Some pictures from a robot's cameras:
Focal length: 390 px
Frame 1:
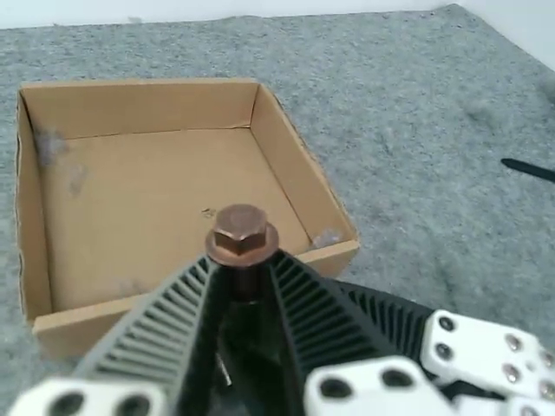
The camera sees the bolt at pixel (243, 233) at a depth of 10.9 cm.
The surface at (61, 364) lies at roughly 17.5 cm from the camera.
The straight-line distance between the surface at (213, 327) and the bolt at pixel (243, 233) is 2.6 cm.
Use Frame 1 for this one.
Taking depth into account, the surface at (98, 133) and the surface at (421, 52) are 39.4 cm apart.
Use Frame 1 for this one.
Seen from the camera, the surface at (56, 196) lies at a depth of 23.4 cm.
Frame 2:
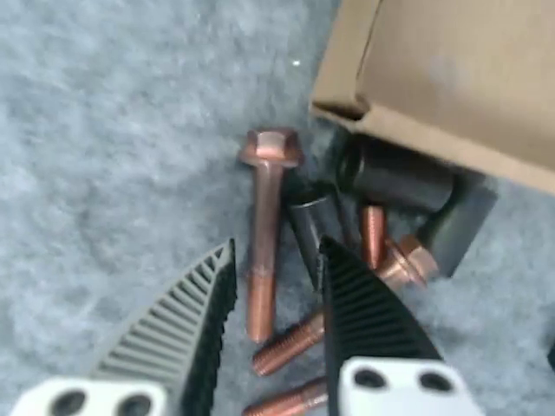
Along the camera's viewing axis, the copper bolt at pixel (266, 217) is 12.6 cm out.
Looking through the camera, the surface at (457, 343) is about 15.9 cm away.
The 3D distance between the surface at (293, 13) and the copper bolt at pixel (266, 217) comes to 6.6 cm.
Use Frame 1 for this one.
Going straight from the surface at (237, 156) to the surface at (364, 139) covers 11.9 cm.
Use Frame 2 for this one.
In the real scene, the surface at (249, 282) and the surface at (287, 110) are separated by 6.0 cm, point to point.
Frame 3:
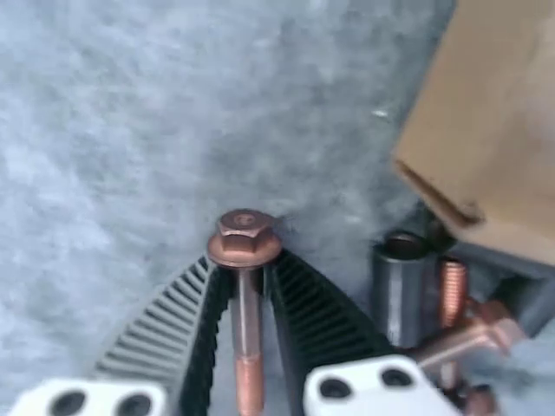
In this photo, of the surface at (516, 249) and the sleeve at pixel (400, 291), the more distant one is the sleeve at pixel (400, 291).
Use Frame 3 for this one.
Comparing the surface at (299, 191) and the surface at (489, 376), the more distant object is the surface at (489, 376).
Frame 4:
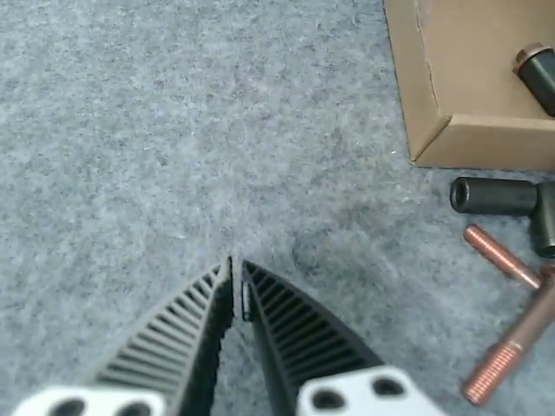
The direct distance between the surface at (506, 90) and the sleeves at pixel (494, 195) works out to 8.7 cm.
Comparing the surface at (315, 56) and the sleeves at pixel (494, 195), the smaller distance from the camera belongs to the sleeves at pixel (494, 195).
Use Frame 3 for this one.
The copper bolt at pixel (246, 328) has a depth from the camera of 11.7 cm.
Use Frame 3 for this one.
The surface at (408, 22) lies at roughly 10.7 cm from the camera.
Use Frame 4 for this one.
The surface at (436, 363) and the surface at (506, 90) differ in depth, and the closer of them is the surface at (436, 363).
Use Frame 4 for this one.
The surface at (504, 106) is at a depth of 22.7 cm.
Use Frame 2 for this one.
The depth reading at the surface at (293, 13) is 12.6 cm.
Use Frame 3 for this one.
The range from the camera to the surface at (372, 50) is 10.9 cm.
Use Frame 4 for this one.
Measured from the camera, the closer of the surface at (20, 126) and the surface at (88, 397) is the surface at (88, 397).
